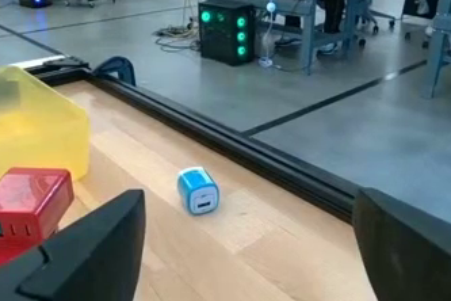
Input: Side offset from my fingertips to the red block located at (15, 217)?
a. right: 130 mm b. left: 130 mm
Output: b
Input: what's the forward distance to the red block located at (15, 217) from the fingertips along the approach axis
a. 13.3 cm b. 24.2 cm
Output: a
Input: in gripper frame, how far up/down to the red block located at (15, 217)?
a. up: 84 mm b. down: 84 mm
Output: b
